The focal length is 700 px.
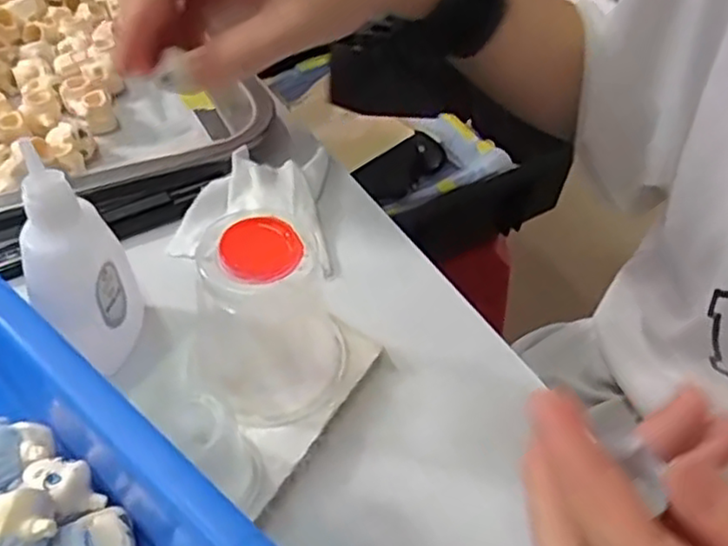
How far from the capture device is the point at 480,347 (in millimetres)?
297

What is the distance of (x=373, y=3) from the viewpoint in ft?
0.99

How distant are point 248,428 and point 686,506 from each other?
5.73 inches

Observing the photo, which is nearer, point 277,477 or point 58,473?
point 58,473

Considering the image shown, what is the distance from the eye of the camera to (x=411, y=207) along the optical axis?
24.60 inches

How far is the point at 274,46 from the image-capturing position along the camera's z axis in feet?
0.93

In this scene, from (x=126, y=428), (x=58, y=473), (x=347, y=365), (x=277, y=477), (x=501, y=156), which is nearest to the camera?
(x=126, y=428)

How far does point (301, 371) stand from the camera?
0.878ft

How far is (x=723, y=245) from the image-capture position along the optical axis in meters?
0.29

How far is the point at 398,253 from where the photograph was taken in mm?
330

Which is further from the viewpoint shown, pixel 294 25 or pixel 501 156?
pixel 501 156

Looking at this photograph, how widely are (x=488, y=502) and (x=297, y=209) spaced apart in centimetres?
15.8

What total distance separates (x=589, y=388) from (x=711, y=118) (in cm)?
17.8

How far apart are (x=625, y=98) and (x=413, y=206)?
279 millimetres

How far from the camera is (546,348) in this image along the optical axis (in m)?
0.47

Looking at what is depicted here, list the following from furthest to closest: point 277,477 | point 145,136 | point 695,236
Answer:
point 145,136
point 695,236
point 277,477

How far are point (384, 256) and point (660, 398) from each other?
16.7 centimetres

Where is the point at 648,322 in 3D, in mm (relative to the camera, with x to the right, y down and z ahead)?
(164, 28, 403)

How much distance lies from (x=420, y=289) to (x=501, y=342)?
0.04 m

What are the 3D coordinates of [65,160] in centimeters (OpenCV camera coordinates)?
(-14.3, -5.4, 33.5)

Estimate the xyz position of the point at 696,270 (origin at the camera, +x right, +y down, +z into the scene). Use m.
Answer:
(0.155, -0.001, 0.324)

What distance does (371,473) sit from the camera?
0.814 ft

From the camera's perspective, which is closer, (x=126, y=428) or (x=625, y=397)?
(x=126, y=428)
